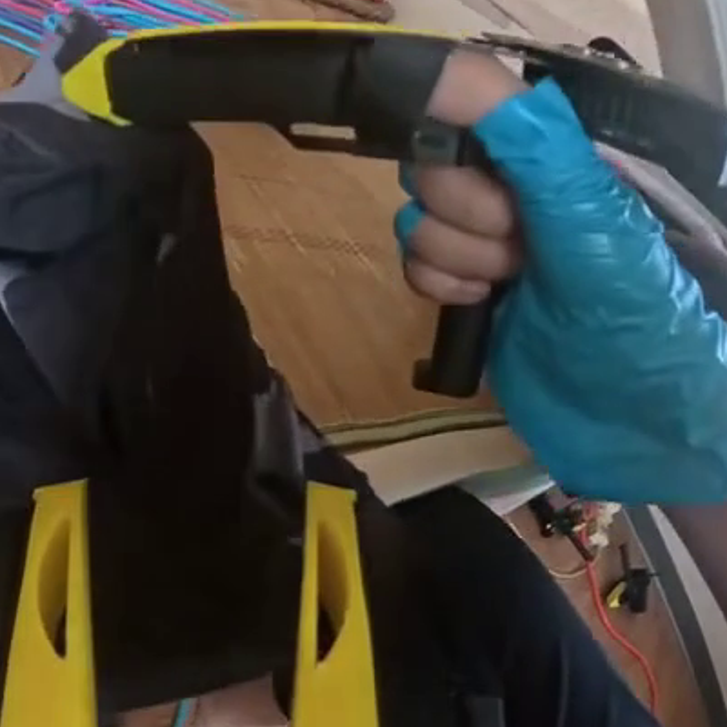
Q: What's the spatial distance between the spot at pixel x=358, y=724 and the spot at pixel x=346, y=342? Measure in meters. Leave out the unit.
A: 0.317
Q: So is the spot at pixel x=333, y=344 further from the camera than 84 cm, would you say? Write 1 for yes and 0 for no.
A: 0
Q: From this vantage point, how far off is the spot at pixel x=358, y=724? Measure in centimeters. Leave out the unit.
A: 6.2
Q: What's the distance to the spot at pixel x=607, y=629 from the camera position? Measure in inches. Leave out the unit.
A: 51.0
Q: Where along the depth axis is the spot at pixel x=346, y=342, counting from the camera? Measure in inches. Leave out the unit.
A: 14.6
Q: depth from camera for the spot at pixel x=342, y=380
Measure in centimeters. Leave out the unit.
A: 34.1
